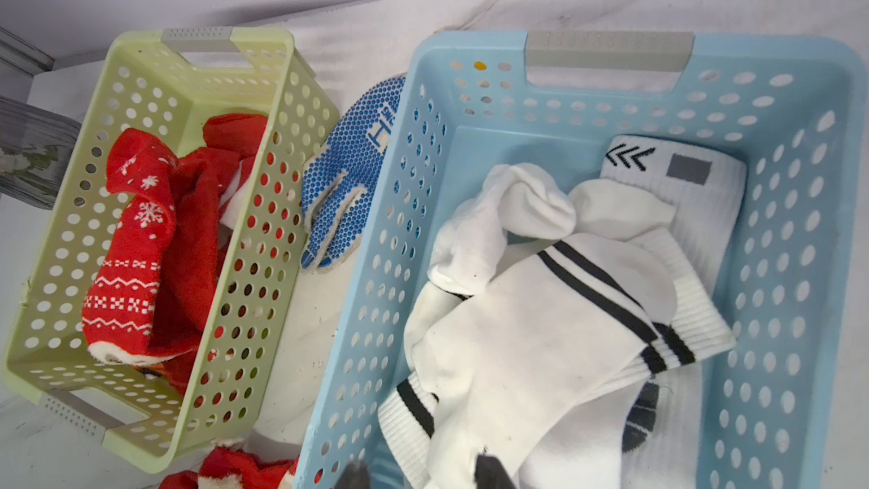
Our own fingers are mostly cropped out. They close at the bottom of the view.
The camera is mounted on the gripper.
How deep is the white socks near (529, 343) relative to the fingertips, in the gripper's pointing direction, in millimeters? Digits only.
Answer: 96
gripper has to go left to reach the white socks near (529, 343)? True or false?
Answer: False
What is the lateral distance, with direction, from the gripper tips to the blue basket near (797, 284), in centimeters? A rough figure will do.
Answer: 17 right
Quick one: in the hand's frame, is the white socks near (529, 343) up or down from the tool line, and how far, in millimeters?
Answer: 34 down
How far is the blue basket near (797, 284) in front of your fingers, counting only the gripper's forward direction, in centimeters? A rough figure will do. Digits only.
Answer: 8
